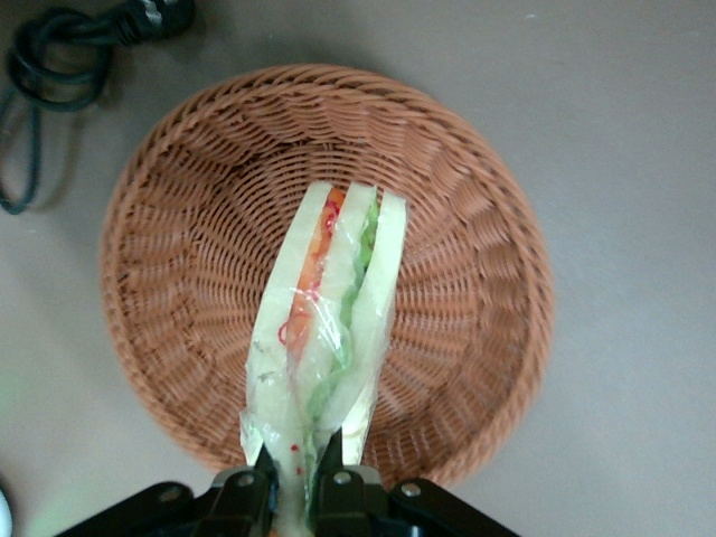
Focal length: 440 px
The depth of the spot at pixel (543,420) is 32.0 centimetres.
The camera is separated from the spot at pixel (171,186) by 28.4 centimetres.
The distance between the lens and the spot at pixel (676,206) is 26.9 centimetres.
Checking the spot at pixel (74,401) against the spot at pixel (624,303), the one with less depth is the spot at pixel (624,303).
